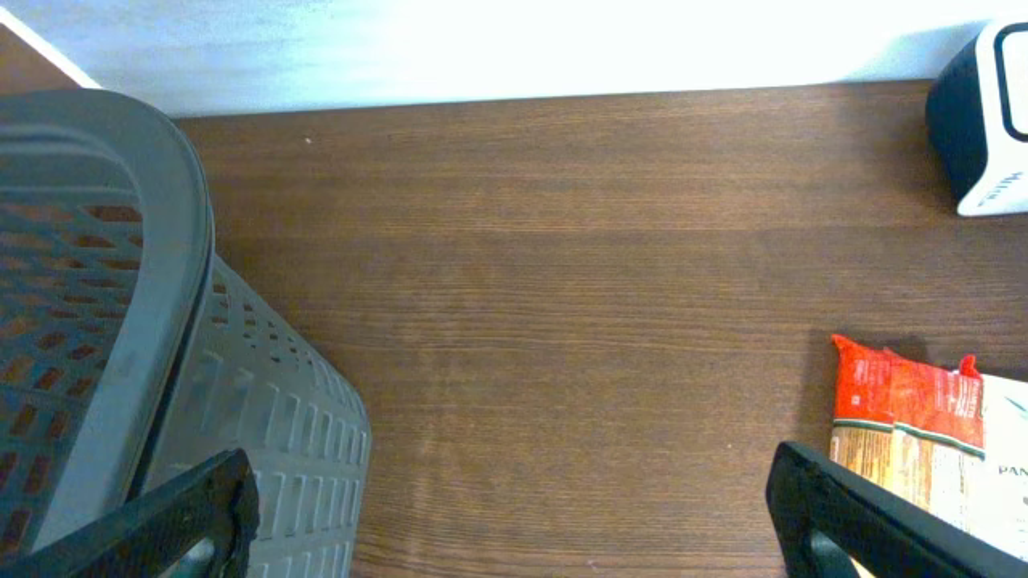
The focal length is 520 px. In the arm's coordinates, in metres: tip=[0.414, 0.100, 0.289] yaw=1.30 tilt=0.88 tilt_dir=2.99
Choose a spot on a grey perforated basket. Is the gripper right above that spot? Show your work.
Grey perforated basket: at (158, 370)
Going straight down, the gripper lands at: (569, 508)
Offset right in the image ≈ -0.100 m
Offset up in the image ≈ 0.028 m
Image right, in the arm's axes = (cos(yaw), sin(yaw)) = (cos(1.30), sin(1.30)) = (0.267, 0.964)
Image up, in the arm's axes = (-sin(yaw), cos(yaw)) = (-0.964, 0.267)
Move = offset right × image right + offset up × image up = -0.100 × (0.267, 0.964) + 0.028 × (-0.964, 0.267) = (-0.054, -0.089) m
Target = tip + move = (0.414, 0.100) + (-0.054, -0.089) = (0.360, 0.011) m
Length of the move = √((-0.054)² + (-0.089)²) = 0.104 m
Lined up (within 0.02 m)? 0.104 ≥ 0.02, so no
